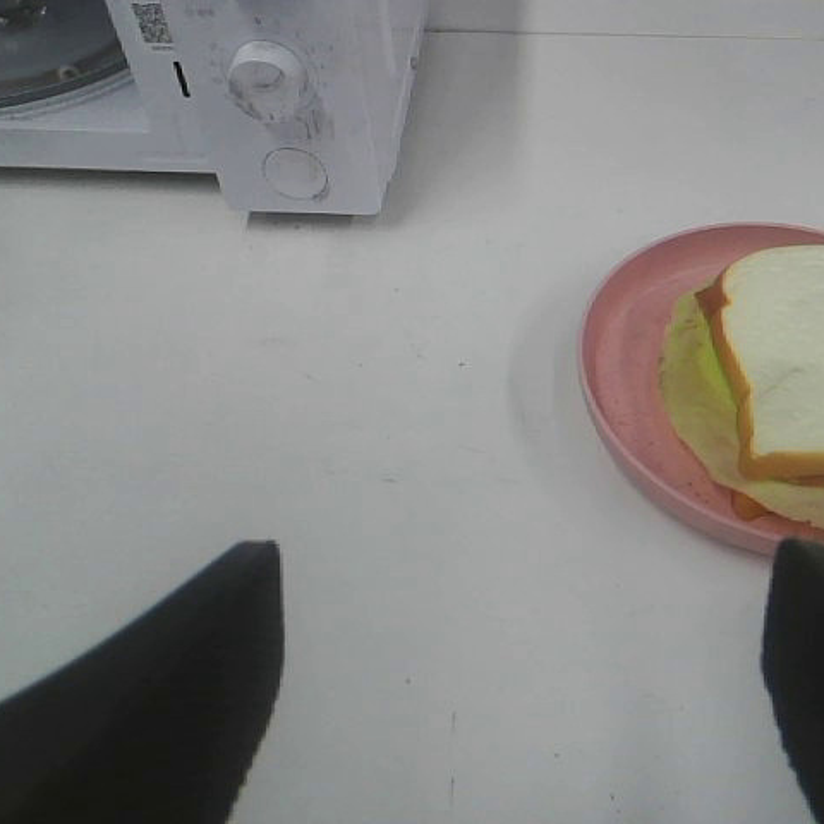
**Question:** camera to the sandwich located at (814, 393) distance pls
[A] 75.3 inches [B] 44.2 inches [C] 15.3 inches [D] 26.0 inches
**Answer:** C

**Question:** Can you tell how far the salmon-pink round plate located at (627, 316) is from the camera?
[A] 5.5 inches [B] 8.2 inches [C] 12.4 inches [D] 18.6 inches
**Answer:** D

**Question:** The sandwich located at (814, 393) is on the left or the right of the end effector?
[A] right [B] left
**Answer:** A

**Question:** Lateral offset, tool tip to the salmon-pink round plate located at (627, 316)?
[A] right: 2.5 inches [B] left: 2.5 inches
**Answer:** A

